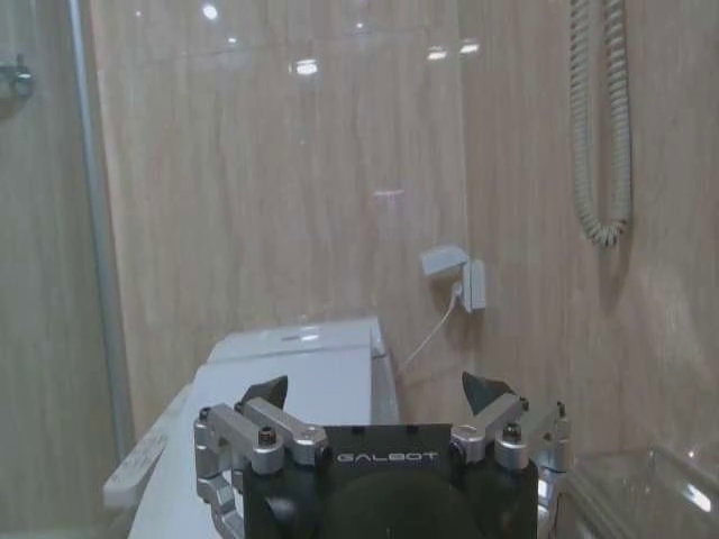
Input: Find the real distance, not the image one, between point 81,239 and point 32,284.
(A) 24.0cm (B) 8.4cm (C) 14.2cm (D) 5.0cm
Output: (C)
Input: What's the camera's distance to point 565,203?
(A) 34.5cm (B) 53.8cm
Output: (B)
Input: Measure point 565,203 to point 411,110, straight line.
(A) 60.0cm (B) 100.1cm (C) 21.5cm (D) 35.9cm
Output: (A)
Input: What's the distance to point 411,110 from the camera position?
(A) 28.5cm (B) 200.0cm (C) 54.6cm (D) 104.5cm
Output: (D)
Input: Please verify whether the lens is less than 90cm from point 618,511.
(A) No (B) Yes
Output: (B)
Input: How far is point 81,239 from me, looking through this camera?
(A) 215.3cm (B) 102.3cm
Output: (B)
